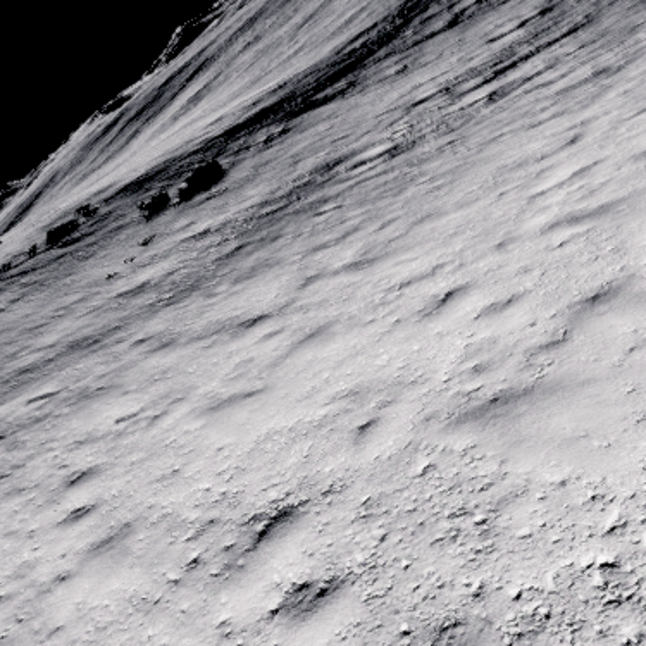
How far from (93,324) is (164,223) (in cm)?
879

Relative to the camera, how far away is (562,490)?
3987mm

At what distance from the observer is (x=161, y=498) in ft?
20.8

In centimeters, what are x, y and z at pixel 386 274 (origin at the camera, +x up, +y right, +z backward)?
(81, 106, -968)

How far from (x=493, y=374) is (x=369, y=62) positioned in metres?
28.2

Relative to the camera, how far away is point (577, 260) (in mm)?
6960

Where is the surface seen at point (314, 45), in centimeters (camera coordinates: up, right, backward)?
(2056, -83, -4255)

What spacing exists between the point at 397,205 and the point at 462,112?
21.2 feet

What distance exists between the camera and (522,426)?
478 cm

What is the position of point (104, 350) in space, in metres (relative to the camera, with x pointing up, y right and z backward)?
(-0.67, -5.22, -12.71)

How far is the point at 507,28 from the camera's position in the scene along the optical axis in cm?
2293

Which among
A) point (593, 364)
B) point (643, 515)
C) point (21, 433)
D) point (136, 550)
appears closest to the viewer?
point (643, 515)

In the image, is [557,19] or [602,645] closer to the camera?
[602,645]

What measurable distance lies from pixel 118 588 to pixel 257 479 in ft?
5.72

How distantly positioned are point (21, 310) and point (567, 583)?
2062 centimetres

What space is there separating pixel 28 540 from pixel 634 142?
431 inches

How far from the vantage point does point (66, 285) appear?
20397mm

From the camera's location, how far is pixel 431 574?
3824 mm

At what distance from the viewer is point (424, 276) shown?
8.84m

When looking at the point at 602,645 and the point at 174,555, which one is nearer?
the point at 602,645

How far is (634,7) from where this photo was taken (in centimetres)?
1723

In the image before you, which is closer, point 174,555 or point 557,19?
point 174,555

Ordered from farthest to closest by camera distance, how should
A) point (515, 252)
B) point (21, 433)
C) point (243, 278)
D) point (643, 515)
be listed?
1. point (243, 278)
2. point (21, 433)
3. point (515, 252)
4. point (643, 515)
